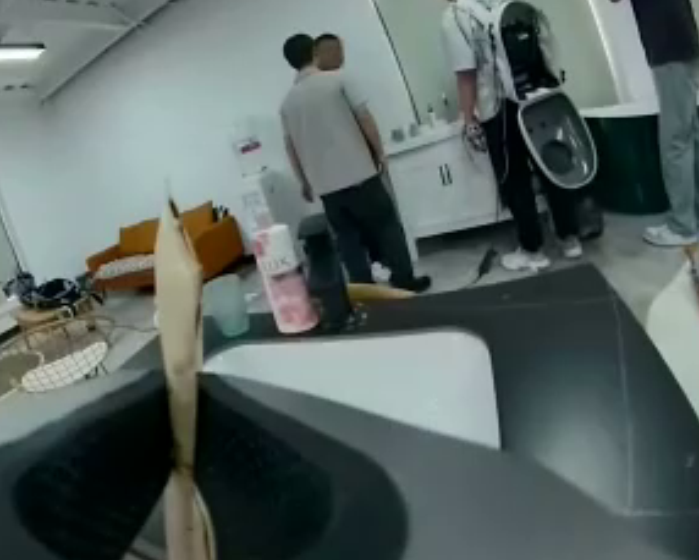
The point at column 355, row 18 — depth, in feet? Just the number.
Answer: 8.3
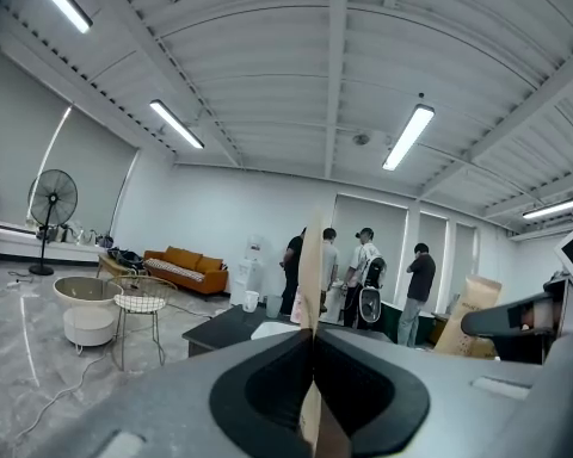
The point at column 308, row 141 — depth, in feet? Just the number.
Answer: 9.3
